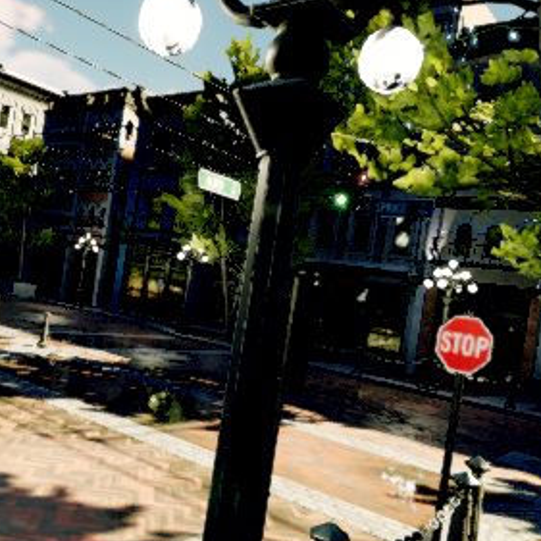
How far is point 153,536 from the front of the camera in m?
4.95

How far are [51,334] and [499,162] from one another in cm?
1575

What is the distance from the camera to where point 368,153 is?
25.0 meters

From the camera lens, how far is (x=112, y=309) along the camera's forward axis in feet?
102

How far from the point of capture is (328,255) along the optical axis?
2510cm

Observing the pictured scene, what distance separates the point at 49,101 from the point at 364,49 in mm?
38275

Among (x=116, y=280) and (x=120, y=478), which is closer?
(x=120, y=478)

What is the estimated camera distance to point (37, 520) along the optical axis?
4.80m

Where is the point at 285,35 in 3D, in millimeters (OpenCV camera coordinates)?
(36, -729, 1961)

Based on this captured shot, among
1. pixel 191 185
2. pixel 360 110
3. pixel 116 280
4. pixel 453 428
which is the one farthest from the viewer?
pixel 116 280

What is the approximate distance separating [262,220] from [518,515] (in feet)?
22.1

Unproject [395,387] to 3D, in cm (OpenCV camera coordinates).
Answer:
(340, 333, 1776)

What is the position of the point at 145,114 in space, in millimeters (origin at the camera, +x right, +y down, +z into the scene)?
(-6561, -7955, 31287)

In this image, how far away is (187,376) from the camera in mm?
13889

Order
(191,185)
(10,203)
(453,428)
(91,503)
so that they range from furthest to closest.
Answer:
(10,203) → (191,185) → (91,503) → (453,428)

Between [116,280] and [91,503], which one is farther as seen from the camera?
[116,280]

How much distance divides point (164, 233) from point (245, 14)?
28321 mm

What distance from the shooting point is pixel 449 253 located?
2110 centimetres

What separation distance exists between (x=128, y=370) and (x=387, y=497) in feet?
24.7

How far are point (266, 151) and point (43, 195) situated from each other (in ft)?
98.6

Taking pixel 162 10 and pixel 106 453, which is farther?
pixel 106 453

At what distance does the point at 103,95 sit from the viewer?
34.3 metres
